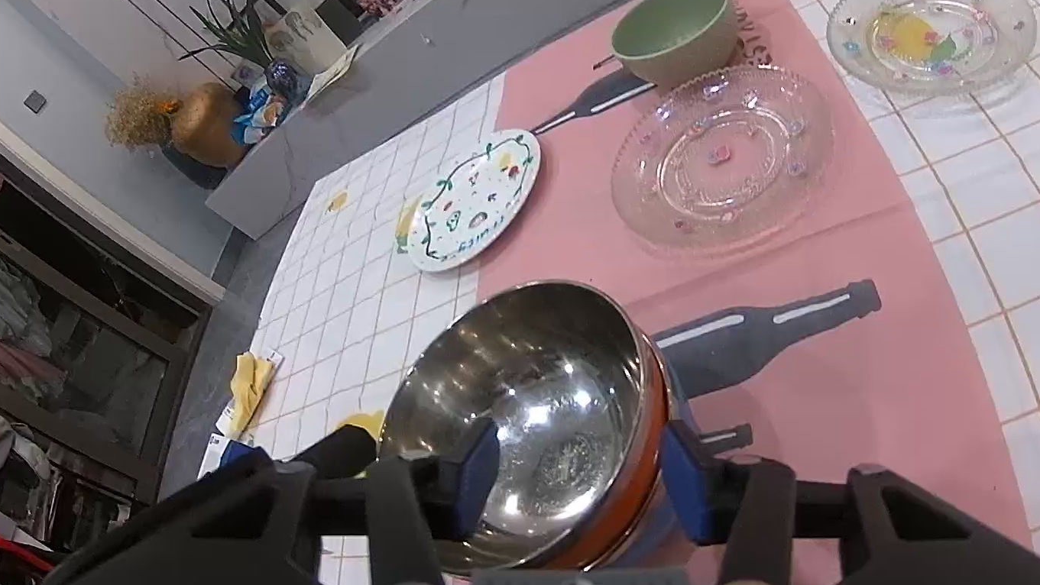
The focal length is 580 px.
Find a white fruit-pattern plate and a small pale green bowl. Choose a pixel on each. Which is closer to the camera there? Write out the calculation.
White fruit-pattern plate: at (465, 210), depth ≈ 47.2 cm
Small pale green bowl: at (686, 14), depth ≈ 39.6 cm
Depths: 39.6 < 47.2
Closer to the camera: small pale green bowl
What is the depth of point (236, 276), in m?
2.160
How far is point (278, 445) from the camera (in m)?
0.481
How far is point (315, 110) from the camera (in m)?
1.678
